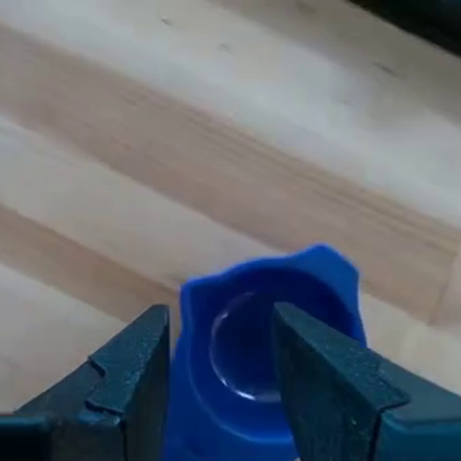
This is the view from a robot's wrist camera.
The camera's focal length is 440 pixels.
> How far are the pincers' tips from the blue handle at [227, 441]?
My estimate: 1.6 in.
